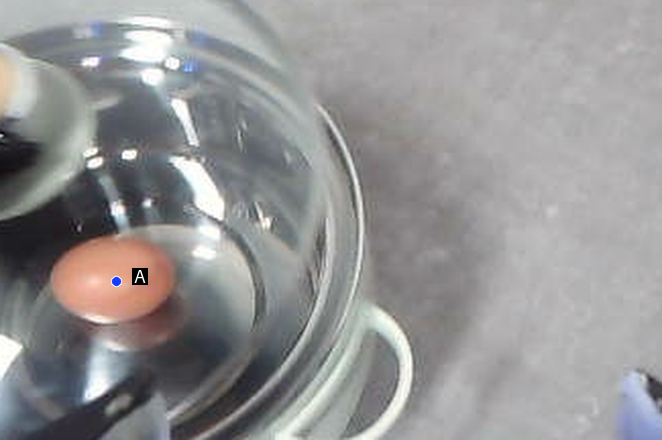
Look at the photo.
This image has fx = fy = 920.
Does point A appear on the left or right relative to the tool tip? left
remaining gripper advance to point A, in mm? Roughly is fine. 289
